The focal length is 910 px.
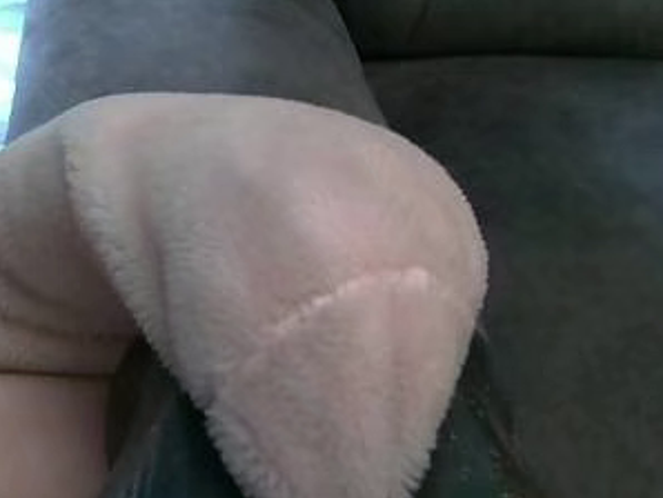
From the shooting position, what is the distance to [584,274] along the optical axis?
646mm

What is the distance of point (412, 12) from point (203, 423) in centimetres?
84.7

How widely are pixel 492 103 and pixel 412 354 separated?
79.0 centimetres

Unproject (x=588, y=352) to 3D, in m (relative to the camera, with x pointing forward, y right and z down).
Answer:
(0.600, 0.164, 0.067)

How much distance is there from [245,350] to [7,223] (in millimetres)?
44

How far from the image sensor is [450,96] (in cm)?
83.0

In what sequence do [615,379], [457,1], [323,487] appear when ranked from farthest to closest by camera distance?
[457,1], [615,379], [323,487]

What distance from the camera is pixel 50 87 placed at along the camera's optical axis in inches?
21.37

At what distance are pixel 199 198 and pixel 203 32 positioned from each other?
54.0 centimetres

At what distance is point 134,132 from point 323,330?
1.32 inches

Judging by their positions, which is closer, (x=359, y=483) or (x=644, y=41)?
(x=359, y=483)

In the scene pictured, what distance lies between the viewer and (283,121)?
0.265 feet

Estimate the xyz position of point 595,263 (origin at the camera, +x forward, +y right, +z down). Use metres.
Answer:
(0.655, 0.183, 0.011)

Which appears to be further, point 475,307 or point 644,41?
point 644,41

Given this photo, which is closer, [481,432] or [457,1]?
[481,432]

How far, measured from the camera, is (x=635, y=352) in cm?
60.6

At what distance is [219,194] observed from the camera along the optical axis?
2.71 inches

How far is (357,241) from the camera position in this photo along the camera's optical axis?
0.066m

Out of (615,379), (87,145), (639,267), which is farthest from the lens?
(639,267)

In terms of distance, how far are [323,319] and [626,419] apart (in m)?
0.556

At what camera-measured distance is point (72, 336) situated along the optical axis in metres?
0.094

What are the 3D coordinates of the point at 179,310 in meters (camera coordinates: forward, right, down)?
(0.063, -0.011, 0.004)

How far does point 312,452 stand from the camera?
0.190 ft
